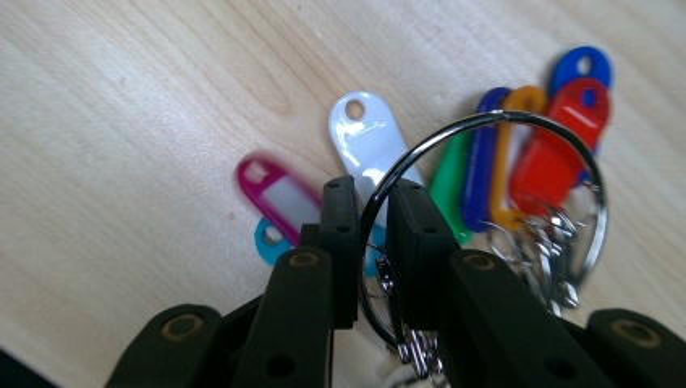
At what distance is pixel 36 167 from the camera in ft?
0.392

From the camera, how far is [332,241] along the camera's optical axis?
76mm

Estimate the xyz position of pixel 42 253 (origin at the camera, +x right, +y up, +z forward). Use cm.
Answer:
(-10.7, -2.1, 12.5)

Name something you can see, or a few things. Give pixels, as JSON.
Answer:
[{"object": "metal key ring", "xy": [518, 117]}]

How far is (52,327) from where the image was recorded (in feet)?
0.428

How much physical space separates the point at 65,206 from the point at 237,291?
6.7 centimetres

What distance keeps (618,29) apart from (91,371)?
228mm

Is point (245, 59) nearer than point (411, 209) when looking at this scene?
No

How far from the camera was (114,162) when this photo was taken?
120 millimetres

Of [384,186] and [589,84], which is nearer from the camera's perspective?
[384,186]

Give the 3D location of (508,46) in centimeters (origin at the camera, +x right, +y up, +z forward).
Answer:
(5.6, 5.0, 11.8)

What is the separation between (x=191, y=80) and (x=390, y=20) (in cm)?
6.8

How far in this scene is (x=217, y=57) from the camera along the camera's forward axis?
115 mm

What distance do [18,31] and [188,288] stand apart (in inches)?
3.92

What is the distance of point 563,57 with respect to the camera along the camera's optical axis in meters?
0.118

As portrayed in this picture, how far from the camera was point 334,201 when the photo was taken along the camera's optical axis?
3.49 inches

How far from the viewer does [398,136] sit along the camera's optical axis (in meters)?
0.120

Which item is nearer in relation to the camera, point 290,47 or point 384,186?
point 384,186
